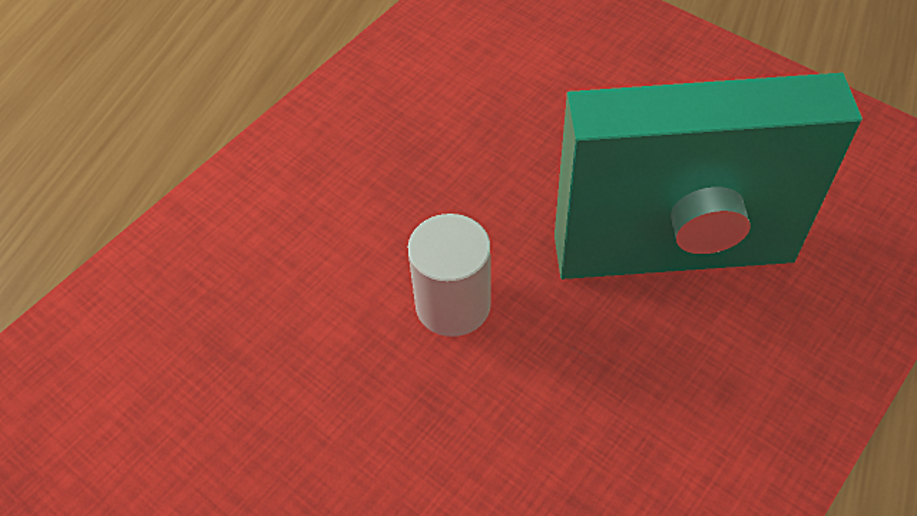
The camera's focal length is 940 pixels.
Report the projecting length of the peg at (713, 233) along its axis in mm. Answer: 10 millimeters
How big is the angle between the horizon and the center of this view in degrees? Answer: 56 deg
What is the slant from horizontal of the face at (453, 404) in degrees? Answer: 0 deg
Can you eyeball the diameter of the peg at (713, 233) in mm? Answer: 25 millimeters
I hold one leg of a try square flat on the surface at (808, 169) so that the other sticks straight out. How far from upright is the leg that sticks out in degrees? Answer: 90 deg
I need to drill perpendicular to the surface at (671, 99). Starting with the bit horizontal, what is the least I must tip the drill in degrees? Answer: 90 deg
